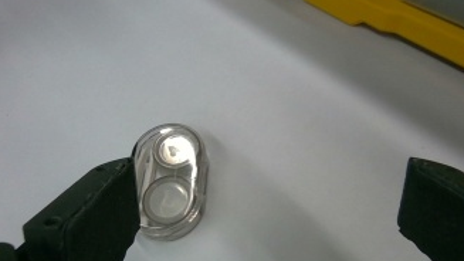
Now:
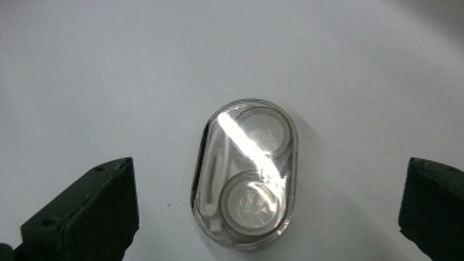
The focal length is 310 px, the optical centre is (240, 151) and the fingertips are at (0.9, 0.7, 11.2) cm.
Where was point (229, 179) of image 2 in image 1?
[151, 183]
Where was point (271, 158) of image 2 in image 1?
[184, 165]
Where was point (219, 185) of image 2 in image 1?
[144, 188]
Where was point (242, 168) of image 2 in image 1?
[162, 174]
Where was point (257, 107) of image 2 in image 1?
[174, 129]
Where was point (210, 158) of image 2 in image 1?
[139, 169]
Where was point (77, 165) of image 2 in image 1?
[32, 188]
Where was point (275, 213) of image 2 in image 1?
[186, 204]
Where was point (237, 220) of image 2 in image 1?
[156, 213]
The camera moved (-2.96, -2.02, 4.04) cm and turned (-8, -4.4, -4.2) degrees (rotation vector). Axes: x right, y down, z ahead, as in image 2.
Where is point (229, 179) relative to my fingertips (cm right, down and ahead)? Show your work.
Match in image 1: (151, 183)
Lens distortion: small
With the camera's turn undone = (151, 183) rotated by (8, 4.4, 4.2) degrees = (176, 134)
Shift in x = 176 - 229 = -53 px
Pixels from centre = 176 - 240 = -64 px
Depth = (focal length * move right - pixels from centre * move ahead) / shift = (310 * (-2.96) - (-64) * 4.04) / (-53) = (-917.6 - (-258.56)) / (-53) = -659.04 / (-53) = 12.4 cm
Right of the camera = (x - centre x) * depth / focal length = (229 - 240) * 12.4 / 310 = -0.4 cm
Down from the camera = (y - centre y) * depth / focal length = (179 - 151) * 12.4 / 310 = 1.1 cm
From the fingertips = (right, down, depth) - fingertips = (-0.4, 1.1, 12.4) - (0.9, 0.7, 11.2) = (-1.3, 0.4, 1.2) cm
Between the fingers? maybe
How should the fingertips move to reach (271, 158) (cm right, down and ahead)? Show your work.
Match in image 1: (184, 165)
Lens distortion: small
With the camera's turn undone = (184, 165) rotated by (8, 4.4, 4.2) degrees = (209, 118)
Shift in x = 209 - 271 = -62 px
Pixels from centre = 209 - 240 = -31 px
Depth = (focal length * move right - pixels from centre * move ahead) / shift = (310 * (-2.96) - (-31) * 4.04) / (-62) = (-917.6 - (-125.24)) / (-62) = -792.36 / (-62) = 12.8 cm
Right of the camera = (x - centre x) * depth / focal length = (271 - 240) * 12.8 / 310 = 1.3 cm
Down from the camera = (y - centre y) * depth / focal length = (158 - 151) * 12.8 / 310 = 0.3 cm
From the fingertips = (right, down, depth) - fingertips = (1.3, 0.3, 12.8) - (0.9, 0.7, 11.2) = (0.4, -0.4, 1.6) cm
Between the fingers? no
